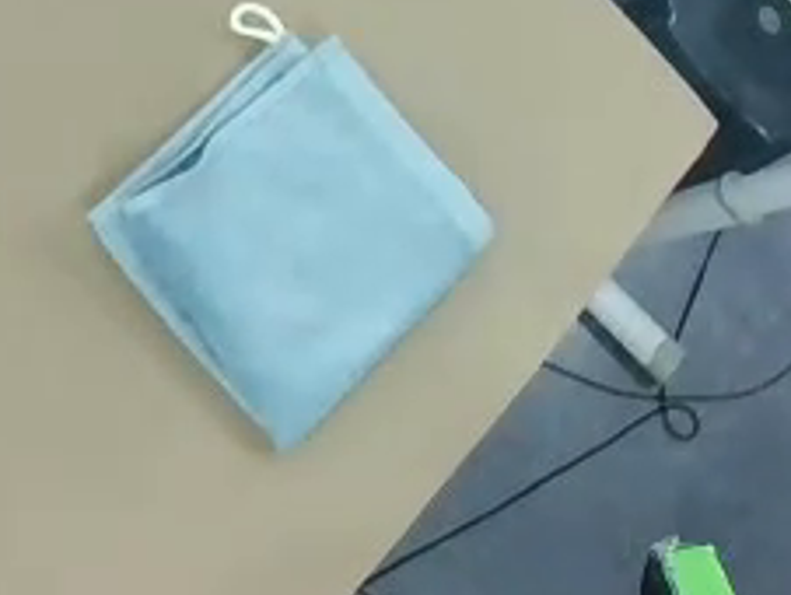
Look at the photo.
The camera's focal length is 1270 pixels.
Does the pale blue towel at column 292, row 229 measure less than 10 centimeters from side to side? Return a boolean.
False

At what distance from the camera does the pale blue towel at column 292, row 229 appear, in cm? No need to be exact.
71

